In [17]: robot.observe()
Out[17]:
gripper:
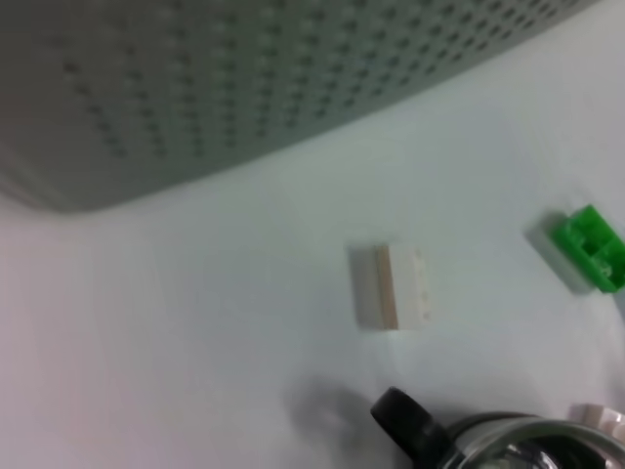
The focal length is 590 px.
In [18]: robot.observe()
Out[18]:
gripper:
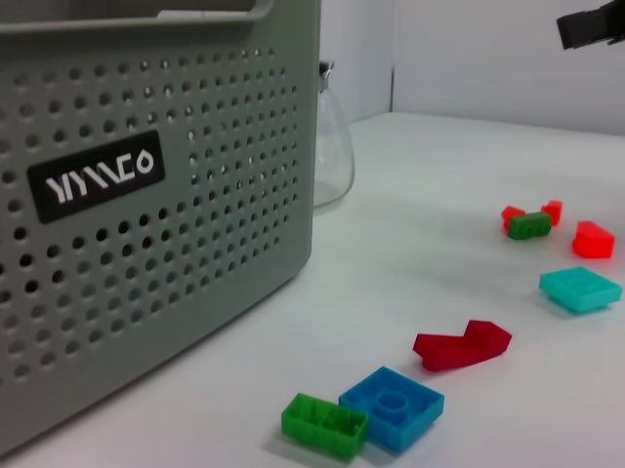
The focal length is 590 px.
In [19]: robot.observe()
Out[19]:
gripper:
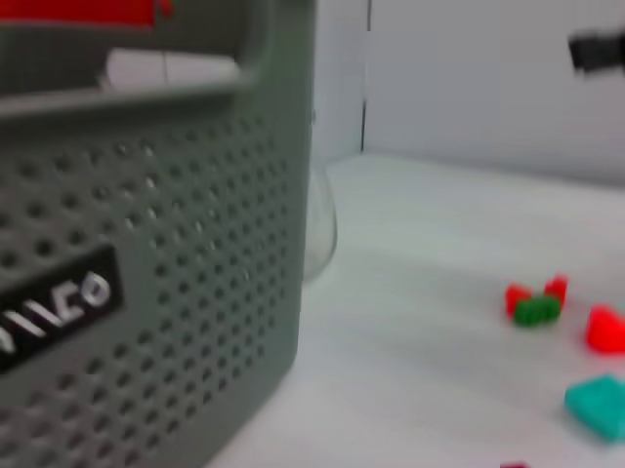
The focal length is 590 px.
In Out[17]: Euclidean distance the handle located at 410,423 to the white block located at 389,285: 5.3 cm
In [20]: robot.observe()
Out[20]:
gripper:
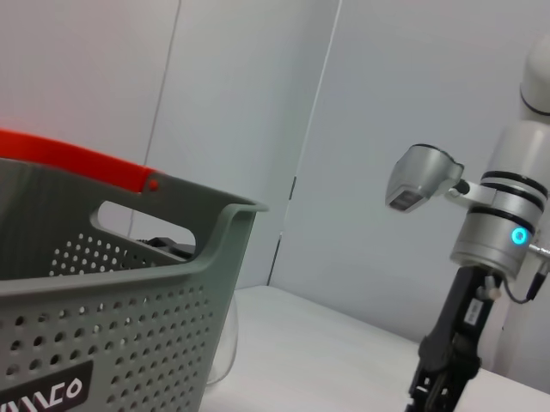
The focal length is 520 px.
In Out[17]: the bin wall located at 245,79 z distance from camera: 14.8 cm
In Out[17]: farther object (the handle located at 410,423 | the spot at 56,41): the handle located at 410,423
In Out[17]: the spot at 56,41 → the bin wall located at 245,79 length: 5.3 cm
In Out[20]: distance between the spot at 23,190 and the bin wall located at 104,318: 26.8 cm
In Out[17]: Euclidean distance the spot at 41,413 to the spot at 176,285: 6.1 cm
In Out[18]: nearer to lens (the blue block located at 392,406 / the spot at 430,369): the blue block located at 392,406
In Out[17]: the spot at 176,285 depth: 21.8 cm
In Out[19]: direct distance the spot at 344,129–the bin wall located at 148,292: 67.1 cm
